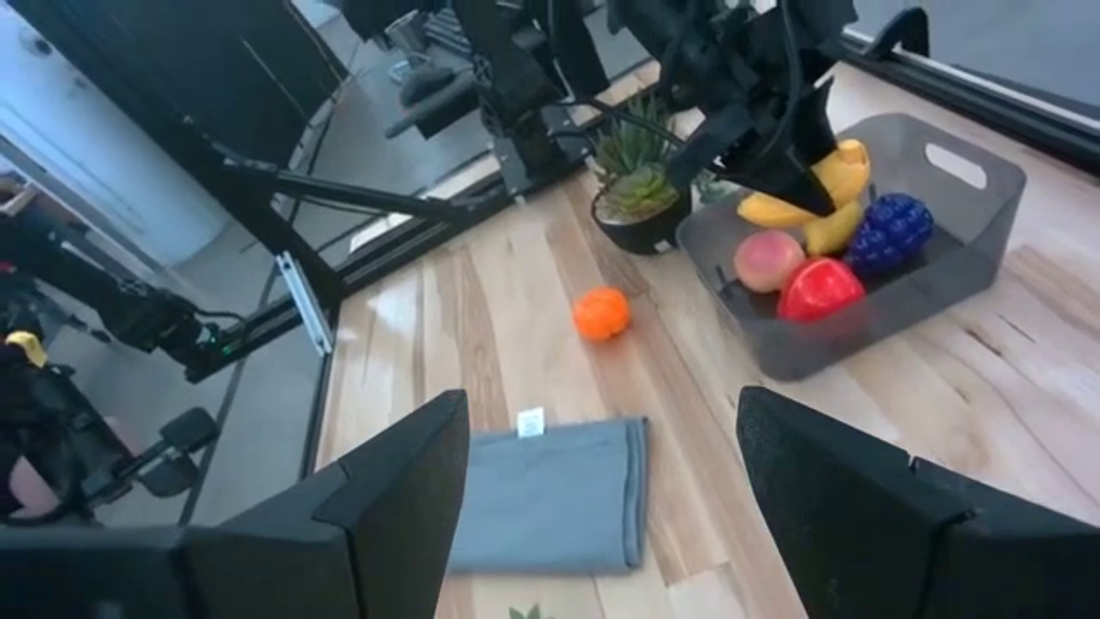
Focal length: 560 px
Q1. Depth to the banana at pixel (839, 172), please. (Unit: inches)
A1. 14.4 in

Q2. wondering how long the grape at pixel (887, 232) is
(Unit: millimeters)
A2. 61 mm

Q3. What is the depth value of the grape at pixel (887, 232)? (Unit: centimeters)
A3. 40.5 cm

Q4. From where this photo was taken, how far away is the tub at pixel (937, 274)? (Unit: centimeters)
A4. 36.2 cm

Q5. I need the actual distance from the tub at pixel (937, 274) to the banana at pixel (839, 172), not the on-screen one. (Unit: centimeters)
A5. 9.2 cm

